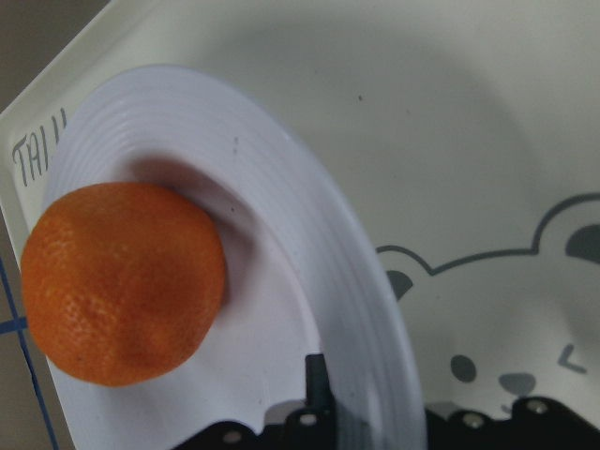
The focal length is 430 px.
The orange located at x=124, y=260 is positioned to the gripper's left.
